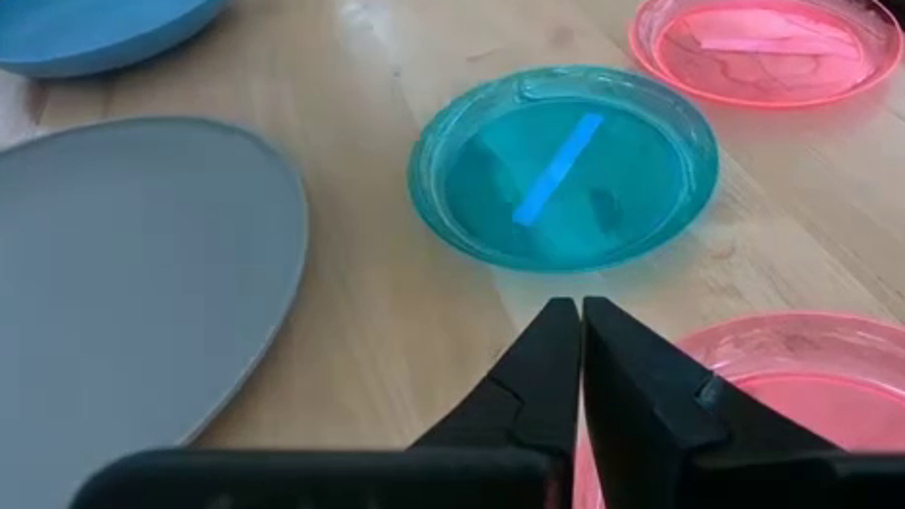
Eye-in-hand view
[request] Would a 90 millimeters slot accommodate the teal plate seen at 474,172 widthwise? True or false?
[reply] false
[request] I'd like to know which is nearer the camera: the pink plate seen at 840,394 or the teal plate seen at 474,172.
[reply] the pink plate
